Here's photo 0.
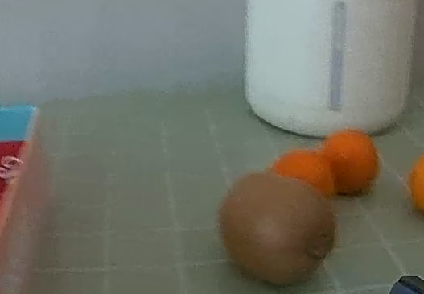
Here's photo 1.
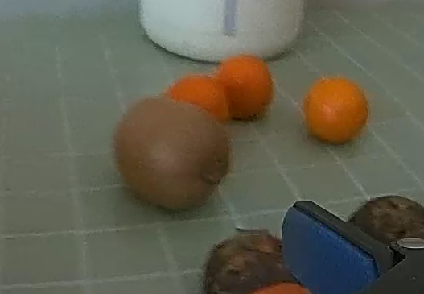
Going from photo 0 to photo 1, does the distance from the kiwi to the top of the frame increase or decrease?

decrease

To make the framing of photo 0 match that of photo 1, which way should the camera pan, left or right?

right

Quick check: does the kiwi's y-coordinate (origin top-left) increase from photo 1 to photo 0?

yes

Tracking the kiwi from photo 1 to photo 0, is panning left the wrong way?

yes

